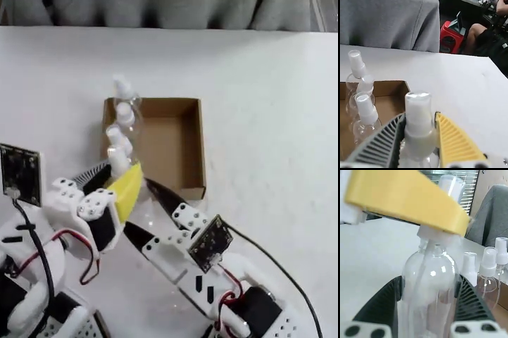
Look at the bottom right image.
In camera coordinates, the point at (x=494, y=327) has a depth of 7.3cm.
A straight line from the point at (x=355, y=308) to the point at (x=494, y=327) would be 28.0cm long.
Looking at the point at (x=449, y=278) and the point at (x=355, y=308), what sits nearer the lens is the point at (x=449, y=278).
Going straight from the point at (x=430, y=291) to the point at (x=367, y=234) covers 49.5cm.
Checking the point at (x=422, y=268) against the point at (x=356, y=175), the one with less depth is the point at (x=356, y=175).
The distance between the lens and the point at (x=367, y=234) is 56.0cm.
